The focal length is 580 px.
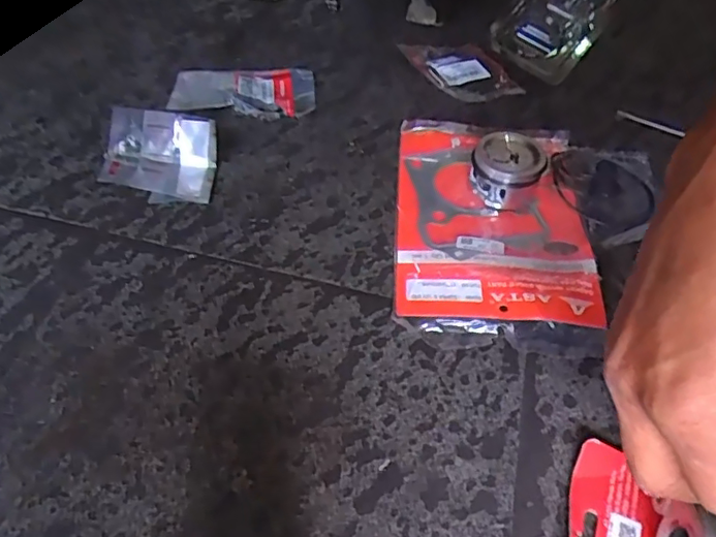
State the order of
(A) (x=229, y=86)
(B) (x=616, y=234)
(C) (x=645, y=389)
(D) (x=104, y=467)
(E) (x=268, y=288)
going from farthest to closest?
(A) (x=229, y=86), (B) (x=616, y=234), (E) (x=268, y=288), (D) (x=104, y=467), (C) (x=645, y=389)

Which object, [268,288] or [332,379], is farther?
[268,288]

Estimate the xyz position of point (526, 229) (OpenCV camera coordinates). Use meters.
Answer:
(0.125, -0.029, 0.431)

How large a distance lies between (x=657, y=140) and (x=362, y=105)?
0.260 meters

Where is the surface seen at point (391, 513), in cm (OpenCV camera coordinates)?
(1.7, 12.6, 29.9)

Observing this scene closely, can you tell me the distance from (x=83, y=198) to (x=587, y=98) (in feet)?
1.477

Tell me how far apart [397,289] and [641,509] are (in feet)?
0.611

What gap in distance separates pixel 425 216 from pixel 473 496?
0.650 ft

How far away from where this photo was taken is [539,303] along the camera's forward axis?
381mm

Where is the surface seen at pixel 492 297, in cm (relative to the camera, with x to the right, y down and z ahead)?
(8.9, 1.9, 38.3)

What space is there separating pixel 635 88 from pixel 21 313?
56.4 centimetres

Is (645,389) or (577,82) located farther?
(577,82)

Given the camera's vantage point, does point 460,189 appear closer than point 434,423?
No

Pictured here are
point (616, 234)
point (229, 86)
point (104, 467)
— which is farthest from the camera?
point (229, 86)

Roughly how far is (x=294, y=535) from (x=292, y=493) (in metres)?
0.021

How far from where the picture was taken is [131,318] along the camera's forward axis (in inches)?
14.45

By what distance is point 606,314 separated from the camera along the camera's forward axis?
1.255ft

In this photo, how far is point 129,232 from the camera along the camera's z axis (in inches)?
16.24

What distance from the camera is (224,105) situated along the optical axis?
486 millimetres

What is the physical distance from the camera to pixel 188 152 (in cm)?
45.1

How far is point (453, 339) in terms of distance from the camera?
367 millimetres

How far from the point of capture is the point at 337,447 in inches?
12.60

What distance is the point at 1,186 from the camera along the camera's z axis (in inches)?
17.11
